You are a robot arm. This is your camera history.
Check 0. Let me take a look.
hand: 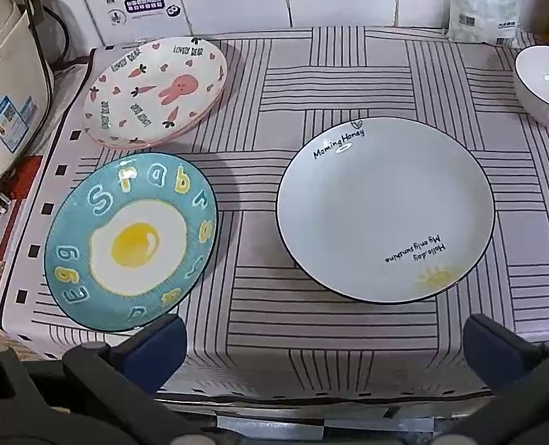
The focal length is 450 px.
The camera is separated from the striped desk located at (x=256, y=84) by 508 mm.
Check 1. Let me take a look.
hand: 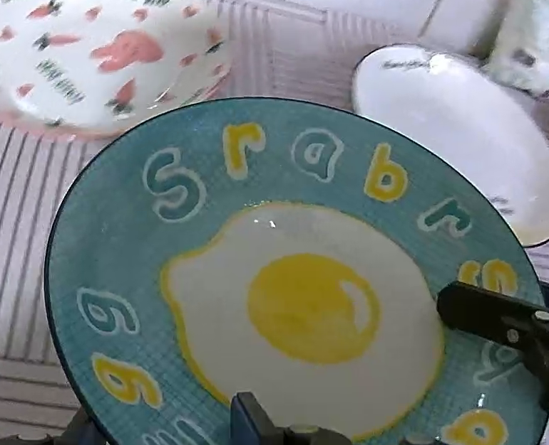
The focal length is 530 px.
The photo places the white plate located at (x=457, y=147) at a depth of 413 mm.
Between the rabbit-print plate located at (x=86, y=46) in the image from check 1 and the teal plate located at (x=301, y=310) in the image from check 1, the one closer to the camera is the teal plate.
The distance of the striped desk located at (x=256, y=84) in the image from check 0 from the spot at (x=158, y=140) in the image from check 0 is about 134 mm.
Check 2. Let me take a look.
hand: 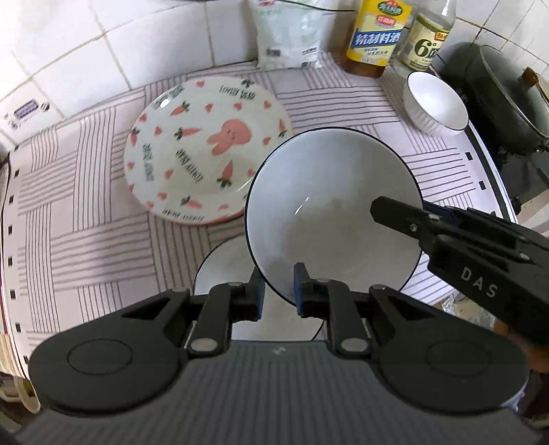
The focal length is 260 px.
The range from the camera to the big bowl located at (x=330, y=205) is 183 mm.
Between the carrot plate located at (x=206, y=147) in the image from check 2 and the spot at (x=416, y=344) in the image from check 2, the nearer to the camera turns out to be the spot at (x=416, y=344) in the image from check 2.
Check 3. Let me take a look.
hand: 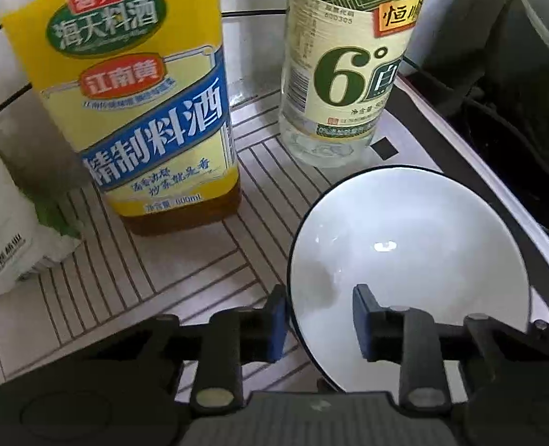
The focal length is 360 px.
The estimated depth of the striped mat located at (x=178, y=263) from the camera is 206 mm.
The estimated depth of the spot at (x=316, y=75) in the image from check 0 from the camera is 504 mm.
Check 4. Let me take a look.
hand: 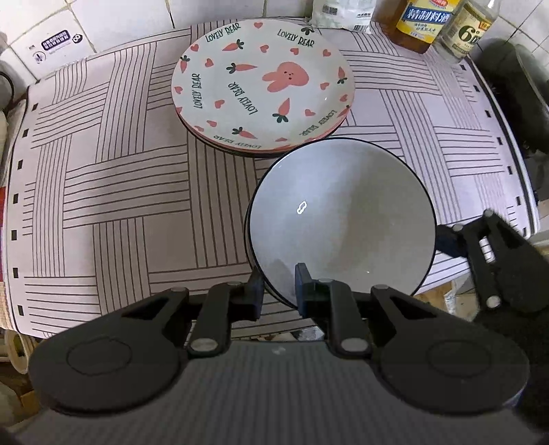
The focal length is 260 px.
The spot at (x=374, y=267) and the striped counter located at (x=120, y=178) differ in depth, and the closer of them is the spot at (x=374, y=267).
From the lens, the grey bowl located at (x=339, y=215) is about 190 mm away.
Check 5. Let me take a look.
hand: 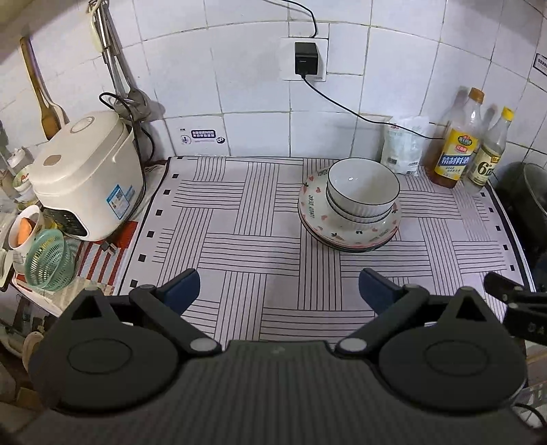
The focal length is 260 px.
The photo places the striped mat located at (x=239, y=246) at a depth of 461 mm.
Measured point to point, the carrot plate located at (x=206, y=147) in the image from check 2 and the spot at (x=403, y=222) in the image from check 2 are 235 mm apart.
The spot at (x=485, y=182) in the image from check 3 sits 237 mm from the camera.
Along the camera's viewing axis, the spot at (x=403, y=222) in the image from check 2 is 148 mm out.
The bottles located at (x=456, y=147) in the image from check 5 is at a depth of 435 mm.
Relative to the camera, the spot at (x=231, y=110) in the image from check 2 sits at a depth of 303 mm.
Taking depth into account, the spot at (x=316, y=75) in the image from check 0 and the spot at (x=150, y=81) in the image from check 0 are 221 mm apart.
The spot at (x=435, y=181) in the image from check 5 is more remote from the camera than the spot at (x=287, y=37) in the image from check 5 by 160 mm.
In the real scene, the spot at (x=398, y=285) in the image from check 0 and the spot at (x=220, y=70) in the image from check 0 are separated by 337 mm, point to point.
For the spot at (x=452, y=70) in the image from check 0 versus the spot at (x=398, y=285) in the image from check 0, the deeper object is the spot at (x=452, y=70) in the image from check 0.
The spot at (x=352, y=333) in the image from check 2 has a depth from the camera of 64 mm.
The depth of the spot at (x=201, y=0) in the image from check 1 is 387 mm.
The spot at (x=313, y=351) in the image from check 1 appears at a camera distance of 190 mm.
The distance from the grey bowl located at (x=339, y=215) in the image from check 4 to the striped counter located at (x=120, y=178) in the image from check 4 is 241 mm.
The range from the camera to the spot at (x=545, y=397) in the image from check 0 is 66 mm.
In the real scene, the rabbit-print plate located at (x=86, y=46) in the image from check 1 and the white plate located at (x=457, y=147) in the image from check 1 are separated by 297 mm, point to point.
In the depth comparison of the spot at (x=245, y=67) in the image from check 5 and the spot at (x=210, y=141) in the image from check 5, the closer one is the spot at (x=245, y=67) in the image from check 5.
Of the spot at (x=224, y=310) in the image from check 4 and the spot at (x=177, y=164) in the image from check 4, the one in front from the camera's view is the spot at (x=224, y=310) in the image from check 4.
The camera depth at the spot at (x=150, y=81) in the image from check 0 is 549 mm.
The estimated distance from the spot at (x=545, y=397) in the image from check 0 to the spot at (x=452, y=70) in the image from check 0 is 502 mm.
